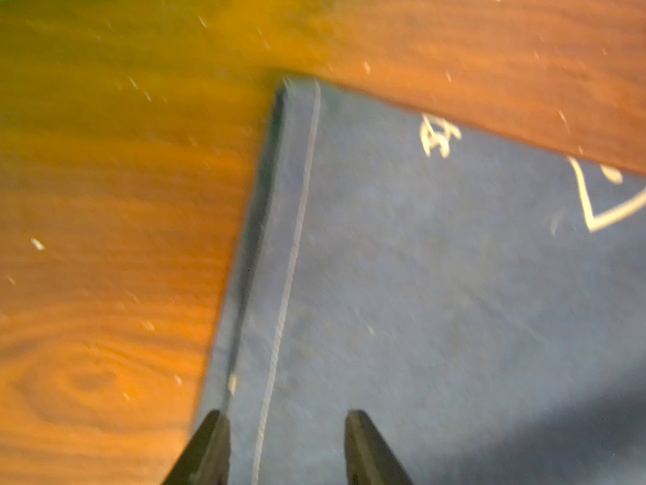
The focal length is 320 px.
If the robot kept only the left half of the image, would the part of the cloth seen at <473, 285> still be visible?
no
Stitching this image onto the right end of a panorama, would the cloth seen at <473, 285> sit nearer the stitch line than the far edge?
no
